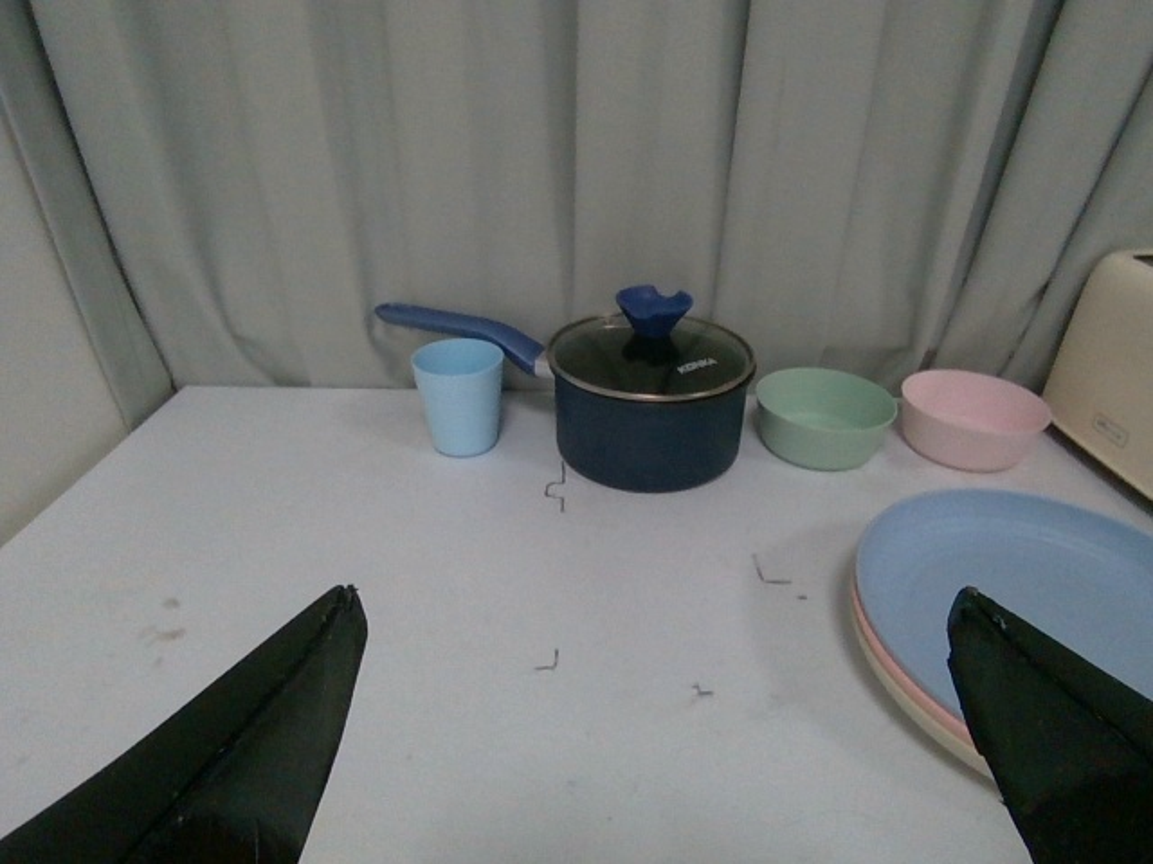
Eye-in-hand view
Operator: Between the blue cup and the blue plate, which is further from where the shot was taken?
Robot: the blue cup
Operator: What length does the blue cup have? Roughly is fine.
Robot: 0.10 meters
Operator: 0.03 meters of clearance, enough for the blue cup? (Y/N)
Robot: N
